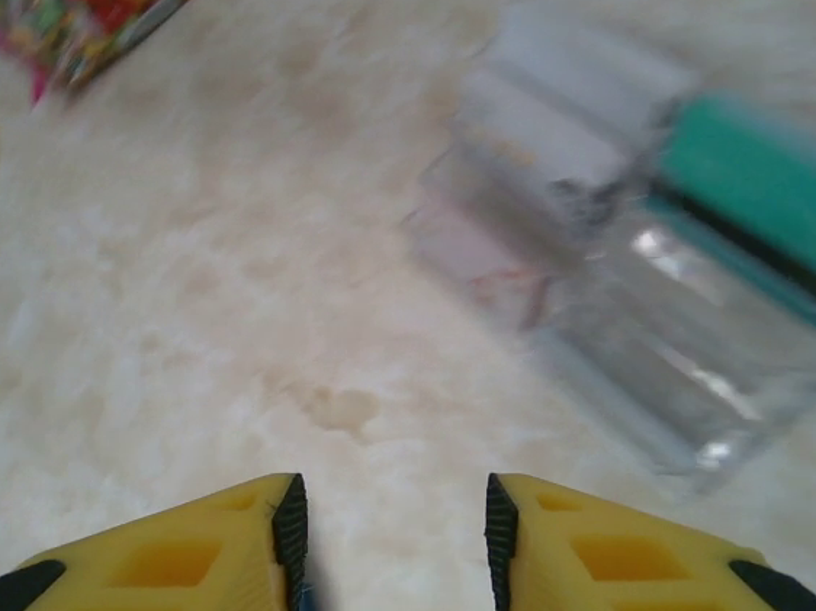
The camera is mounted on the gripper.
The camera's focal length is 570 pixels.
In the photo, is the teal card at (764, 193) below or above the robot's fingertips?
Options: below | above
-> above
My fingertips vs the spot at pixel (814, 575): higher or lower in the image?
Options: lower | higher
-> higher
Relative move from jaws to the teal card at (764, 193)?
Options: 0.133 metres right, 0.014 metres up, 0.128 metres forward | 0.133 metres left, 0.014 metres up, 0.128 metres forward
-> 0.133 metres right, 0.014 metres up, 0.128 metres forward
